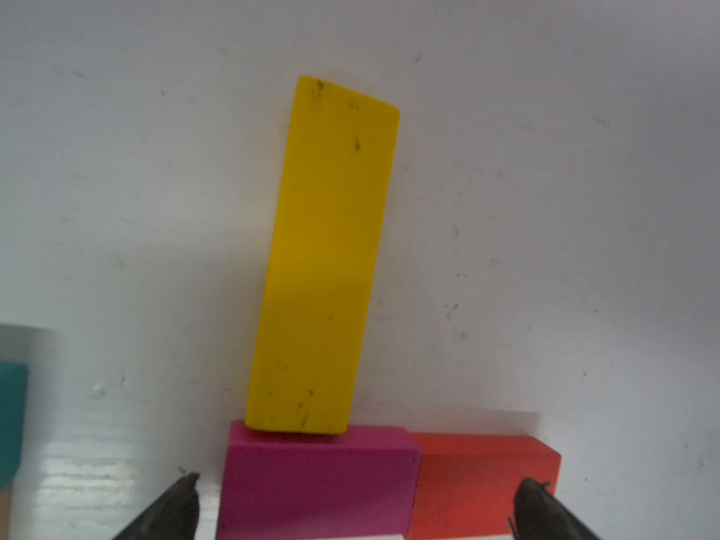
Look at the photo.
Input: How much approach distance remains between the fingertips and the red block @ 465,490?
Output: 1.9 cm in the pointing direction.
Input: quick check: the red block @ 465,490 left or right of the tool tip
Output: From what I can see, right.
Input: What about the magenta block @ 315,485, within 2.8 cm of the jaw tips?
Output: yes
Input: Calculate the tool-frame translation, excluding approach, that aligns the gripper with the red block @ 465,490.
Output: Move the gripper 3.7 cm right and 2.2 cm down.
